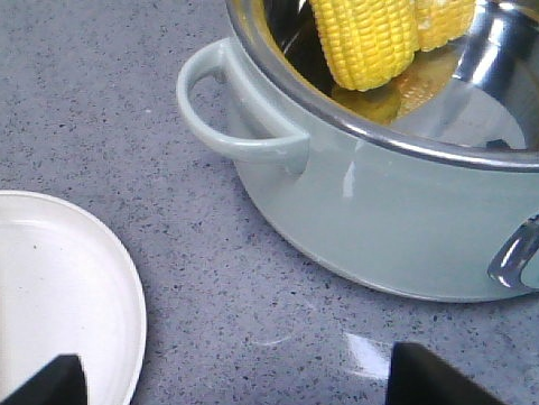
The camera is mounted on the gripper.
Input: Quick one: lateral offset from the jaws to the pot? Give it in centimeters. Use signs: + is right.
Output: 9.3
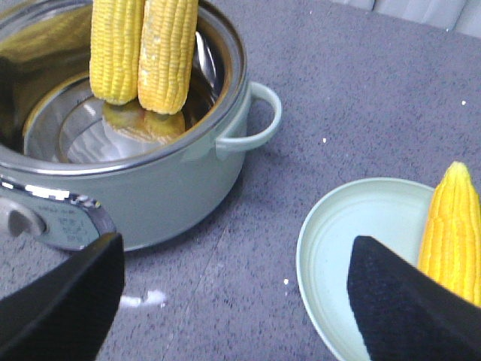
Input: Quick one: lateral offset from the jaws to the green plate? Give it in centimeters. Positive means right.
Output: 14.6
